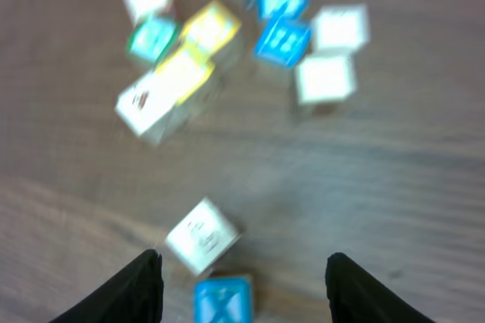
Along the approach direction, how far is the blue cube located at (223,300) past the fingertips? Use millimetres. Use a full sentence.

Only counting the approach direction, the blue cube located at (223,300) is forward of the fingertip plane by 40 mm.

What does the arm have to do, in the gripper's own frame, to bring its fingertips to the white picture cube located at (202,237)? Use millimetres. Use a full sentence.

The gripper should go 29 mm to the left, 39 mm down and 62 mm forward.

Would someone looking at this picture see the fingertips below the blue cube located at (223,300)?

No.

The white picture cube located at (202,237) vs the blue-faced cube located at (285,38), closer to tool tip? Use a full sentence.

Checking the white picture cube located at (202,237) against the blue-faced cube located at (285,38), the one nearer my gripper is the white picture cube.

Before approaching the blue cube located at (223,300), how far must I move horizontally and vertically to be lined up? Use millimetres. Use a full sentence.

Lining up the fingers on the blue cube located at (223,300) means moving them 16 mm to the left and 64 mm down.

